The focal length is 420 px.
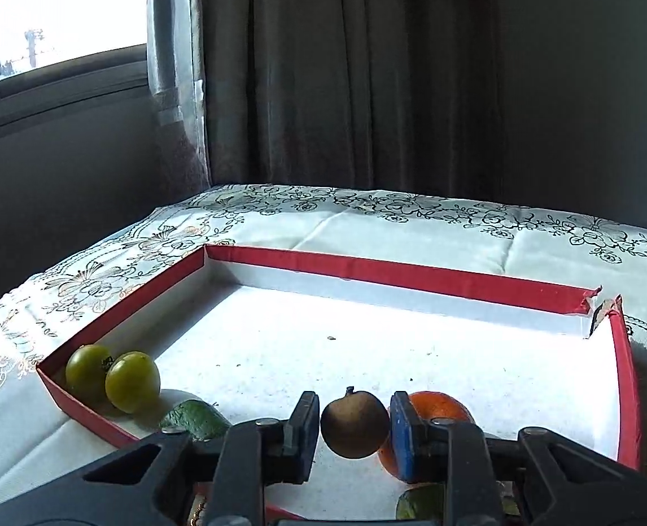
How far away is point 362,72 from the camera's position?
0.808m

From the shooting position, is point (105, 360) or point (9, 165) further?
point (9, 165)

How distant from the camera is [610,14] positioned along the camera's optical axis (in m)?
0.757

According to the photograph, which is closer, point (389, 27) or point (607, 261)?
point (607, 261)

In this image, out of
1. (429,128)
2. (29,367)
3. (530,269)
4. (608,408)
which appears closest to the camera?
(608,408)

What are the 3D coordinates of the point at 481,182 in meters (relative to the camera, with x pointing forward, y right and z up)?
(1.191, 0.468, 0.247)

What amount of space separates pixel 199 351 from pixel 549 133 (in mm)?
1097

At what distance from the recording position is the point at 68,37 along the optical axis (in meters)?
0.664

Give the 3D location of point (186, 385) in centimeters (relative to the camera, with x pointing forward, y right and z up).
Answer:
(24.3, -8.5, -7.3)

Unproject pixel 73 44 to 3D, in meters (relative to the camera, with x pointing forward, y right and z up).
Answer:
(0.675, -0.519, 0.459)

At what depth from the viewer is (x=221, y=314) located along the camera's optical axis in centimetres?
31.2

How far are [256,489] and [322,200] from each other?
518 mm

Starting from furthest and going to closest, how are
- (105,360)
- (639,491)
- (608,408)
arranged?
(105,360)
(608,408)
(639,491)

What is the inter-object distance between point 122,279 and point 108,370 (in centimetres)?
18.8

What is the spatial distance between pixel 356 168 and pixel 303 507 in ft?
2.565

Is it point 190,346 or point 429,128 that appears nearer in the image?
point 190,346

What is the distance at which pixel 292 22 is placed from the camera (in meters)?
0.679

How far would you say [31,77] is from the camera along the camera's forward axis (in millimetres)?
630

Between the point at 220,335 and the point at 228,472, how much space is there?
0.733 feet

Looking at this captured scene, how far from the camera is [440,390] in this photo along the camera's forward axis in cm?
22.1

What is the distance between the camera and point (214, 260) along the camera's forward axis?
35.7 centimetres

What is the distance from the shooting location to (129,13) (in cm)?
72.0

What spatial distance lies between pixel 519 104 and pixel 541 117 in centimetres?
7.6
